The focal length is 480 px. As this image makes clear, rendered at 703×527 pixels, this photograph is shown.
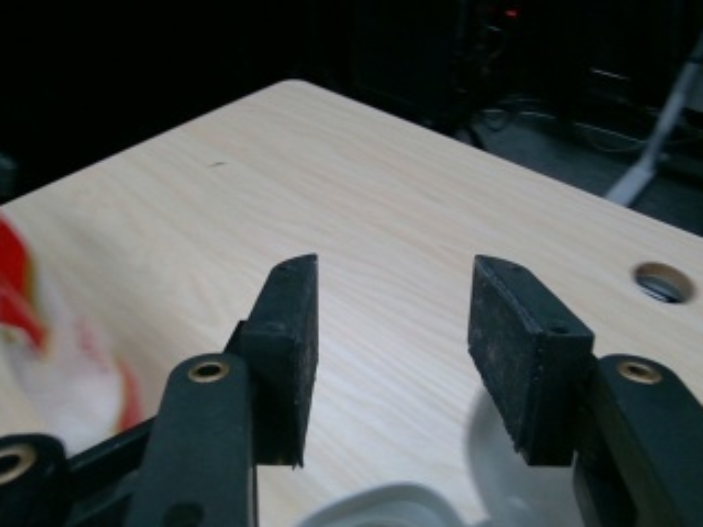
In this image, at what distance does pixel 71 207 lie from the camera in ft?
1.60

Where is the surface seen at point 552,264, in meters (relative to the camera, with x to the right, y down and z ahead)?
(0.177, 0.001, 0.419)

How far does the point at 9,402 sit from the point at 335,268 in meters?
0.26

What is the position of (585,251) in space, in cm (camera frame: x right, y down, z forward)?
(21.1, -1.1, 42.9)

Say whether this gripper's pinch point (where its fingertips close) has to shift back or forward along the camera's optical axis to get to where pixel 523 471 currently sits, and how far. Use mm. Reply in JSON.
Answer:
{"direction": "forward", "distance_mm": 48}

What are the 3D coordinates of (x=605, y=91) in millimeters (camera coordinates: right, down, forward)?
(931, -633, 1733)

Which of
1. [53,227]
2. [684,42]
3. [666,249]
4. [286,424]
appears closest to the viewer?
[286,424]

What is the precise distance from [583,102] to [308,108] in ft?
5.02

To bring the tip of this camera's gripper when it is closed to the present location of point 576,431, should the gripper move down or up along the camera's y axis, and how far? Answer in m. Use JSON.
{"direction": "down", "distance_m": 0.020}

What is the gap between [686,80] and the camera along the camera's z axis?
1.34m

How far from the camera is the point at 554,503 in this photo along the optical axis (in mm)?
148

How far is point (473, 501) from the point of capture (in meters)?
0.28

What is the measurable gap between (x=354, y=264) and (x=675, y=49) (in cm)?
167.4

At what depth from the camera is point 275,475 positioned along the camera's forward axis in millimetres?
292

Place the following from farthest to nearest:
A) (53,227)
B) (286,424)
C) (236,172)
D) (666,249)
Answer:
(236,172), (53,227), (666,249), (286,424)

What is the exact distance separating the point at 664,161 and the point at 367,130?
4.814 ft

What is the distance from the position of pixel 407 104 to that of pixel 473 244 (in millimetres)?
1330

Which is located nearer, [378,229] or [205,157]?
[378,229]

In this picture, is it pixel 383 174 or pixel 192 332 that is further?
pixel 383 174

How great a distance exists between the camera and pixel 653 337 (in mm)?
361

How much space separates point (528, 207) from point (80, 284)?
1.387ft

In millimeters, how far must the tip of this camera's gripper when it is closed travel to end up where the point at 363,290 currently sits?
288

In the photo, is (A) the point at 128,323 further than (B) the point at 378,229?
No

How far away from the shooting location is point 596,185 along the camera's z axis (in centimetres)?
153.2

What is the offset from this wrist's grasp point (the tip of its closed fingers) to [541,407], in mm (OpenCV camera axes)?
(20, 16, -37)

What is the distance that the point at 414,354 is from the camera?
13.93 inches

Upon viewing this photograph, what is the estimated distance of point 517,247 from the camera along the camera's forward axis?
0.43m
